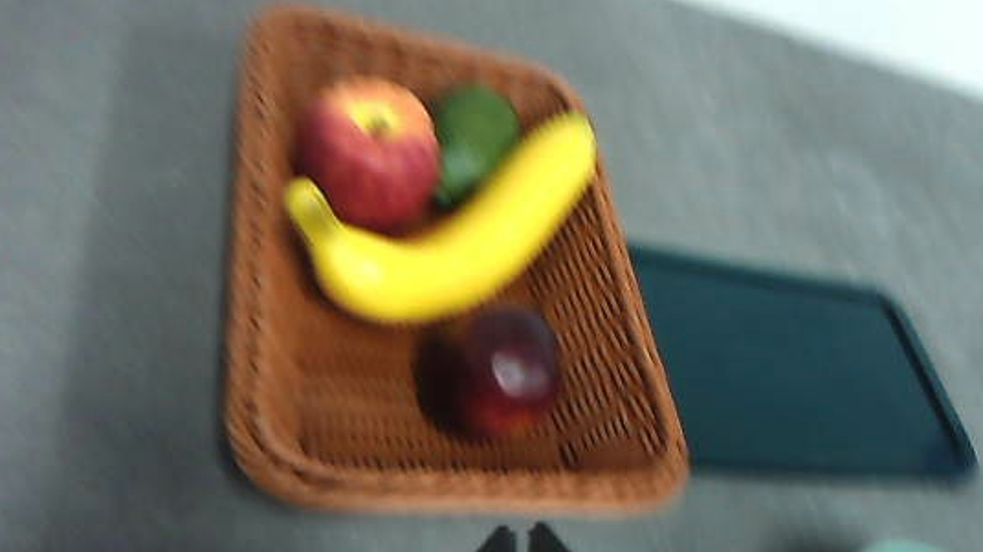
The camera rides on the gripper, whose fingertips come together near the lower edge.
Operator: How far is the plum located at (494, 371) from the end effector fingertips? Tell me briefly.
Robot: The plum located at (494, 371) sits 0.231m from the gripper's fingertips.
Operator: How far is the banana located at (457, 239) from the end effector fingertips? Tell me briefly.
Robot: The banana located at (457, 239) sits 0.295m from the gripper's fingertips.
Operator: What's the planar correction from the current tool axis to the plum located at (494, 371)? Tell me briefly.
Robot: The gripper should go 0.014m left and 0.061m down.
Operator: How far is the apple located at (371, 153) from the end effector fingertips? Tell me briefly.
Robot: The apple located at (371, 153) sits 0.294m from the gripper's fingertips.
